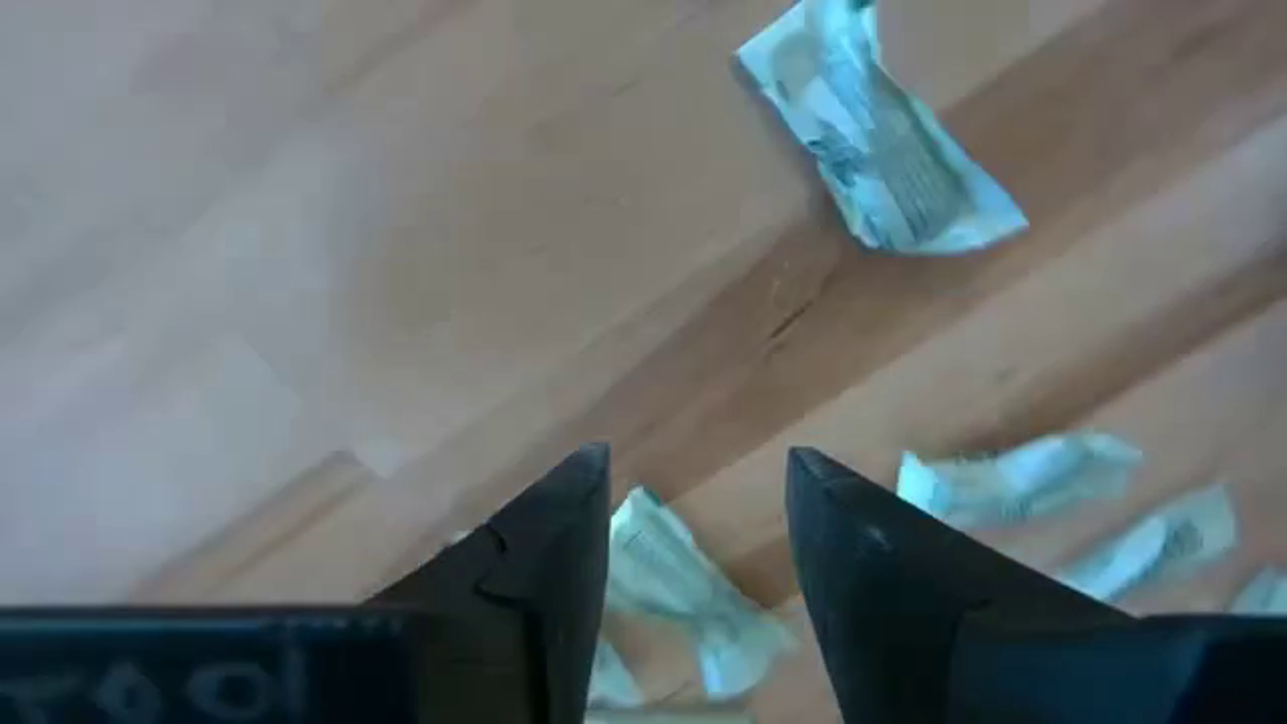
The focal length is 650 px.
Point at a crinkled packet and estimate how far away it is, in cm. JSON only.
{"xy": [922, 202], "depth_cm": 13.0}
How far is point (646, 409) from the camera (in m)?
0.147
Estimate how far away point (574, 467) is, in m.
0.096
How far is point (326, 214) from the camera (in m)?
0.125
